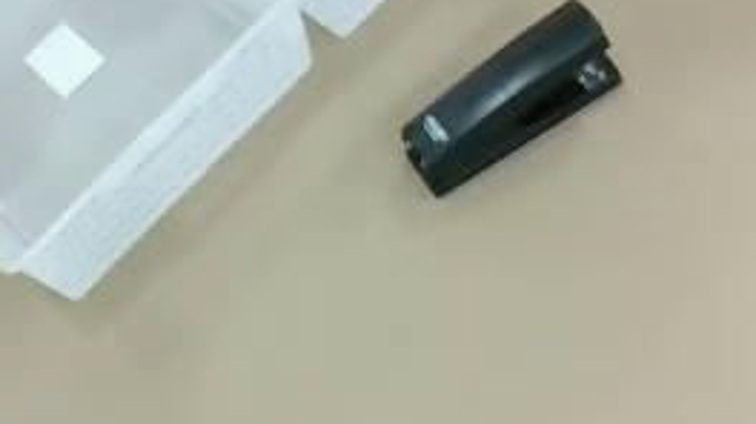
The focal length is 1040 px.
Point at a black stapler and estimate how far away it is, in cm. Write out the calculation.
Position in the image: (554, 70)
Edges: (413, 162), (604, 35)
Size in the image = √((604 - 413)² + (162 - 35)²) = 229 px
Real size ≈ 11.4 cm
Distance = focal length · real size / size in the image = 1040 · 11.4 / 229 = 51.8 cm
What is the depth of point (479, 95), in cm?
50.1
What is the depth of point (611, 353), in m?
0.468
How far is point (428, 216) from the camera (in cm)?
52.8
